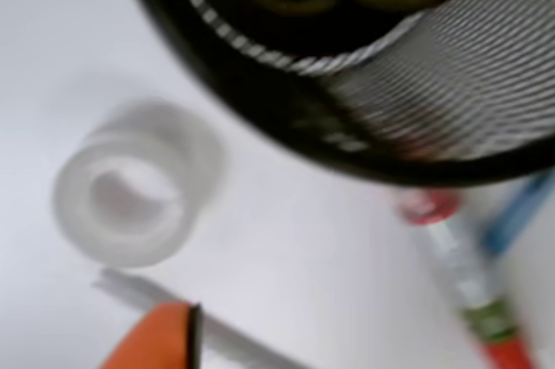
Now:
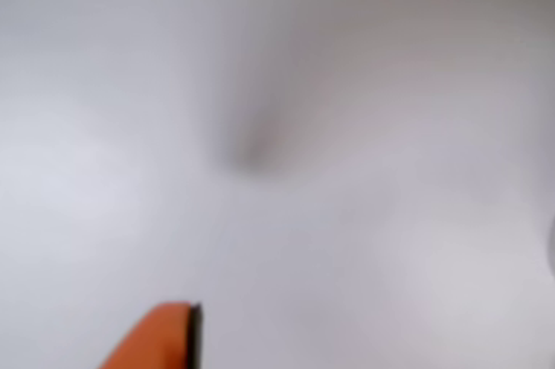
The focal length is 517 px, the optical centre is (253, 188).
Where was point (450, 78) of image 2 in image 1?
[9, 89]
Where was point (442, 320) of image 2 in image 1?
[20, 225]
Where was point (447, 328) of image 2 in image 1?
[23, 230]
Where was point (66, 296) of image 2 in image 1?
out of view
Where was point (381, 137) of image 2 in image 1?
out of view
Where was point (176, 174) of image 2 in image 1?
out of view
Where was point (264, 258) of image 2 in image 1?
out of view
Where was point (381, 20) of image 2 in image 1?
out of view
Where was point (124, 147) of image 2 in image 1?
out of view
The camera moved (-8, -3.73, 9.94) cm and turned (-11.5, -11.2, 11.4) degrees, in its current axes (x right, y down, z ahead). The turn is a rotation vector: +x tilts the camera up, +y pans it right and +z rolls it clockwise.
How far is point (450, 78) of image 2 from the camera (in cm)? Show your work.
Match in image 1: (9, 89)
Lens distortion: small
Without the rotation = (9, 89) rotated by (11.5, 11.2, -11.4) degrees = (90, 28)
Shift in x = 90 − 450 = -360 px
Pixels from centre = 90 − 253 = -163 px
Depth = (focal length × move right − pixels from centre × move ahead) ÷ shift = (517 × (-8) − (-163) × 9.94) ÷ (-360) = (-4136 − (-1620.22)) ÷ (-360) = -2515.78 ÷ (-360) = 7.0 cm
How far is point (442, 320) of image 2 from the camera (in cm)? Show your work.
Match in image 1: (20, 225)
Lens distortion: small
Without the rotation = (20, 225) rotated by (11.5, 11.2, -11.4) degrees = (134, 155)
Shift in x = 134 − 442 = -308 px
Pixels from centre = 134 − 253 = -119 px
Depth = (focal length × move right − pixels from centre × move ahead) ÷ shift = (517 × (-8) − (-119) × 9.94) ÷ (-308) = (-4136 − (-1182.86)) ÷ (-308) = -2953.14 ÷ (-308) = 9.6 cm
